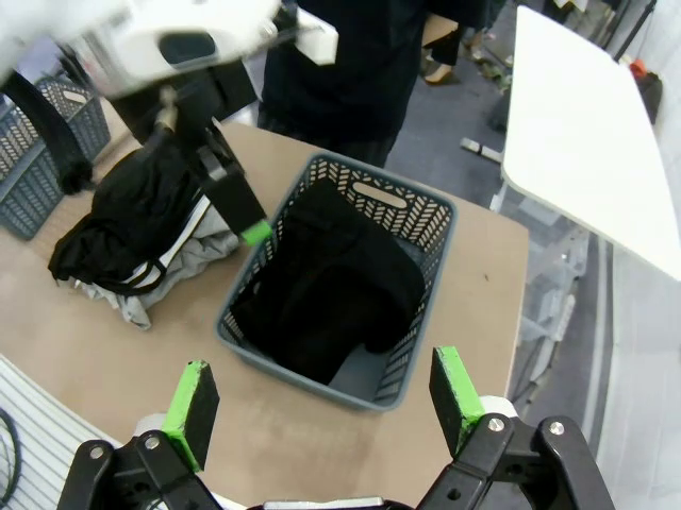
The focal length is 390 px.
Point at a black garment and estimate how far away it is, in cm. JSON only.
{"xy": [338, 287], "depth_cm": 43.2}
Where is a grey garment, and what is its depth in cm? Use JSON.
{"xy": [211, 241], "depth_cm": 55.5}
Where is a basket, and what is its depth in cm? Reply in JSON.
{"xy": [372, 381], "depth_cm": 51.6}
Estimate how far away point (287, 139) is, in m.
0.706
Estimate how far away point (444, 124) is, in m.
2.093
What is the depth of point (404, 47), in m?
0.649
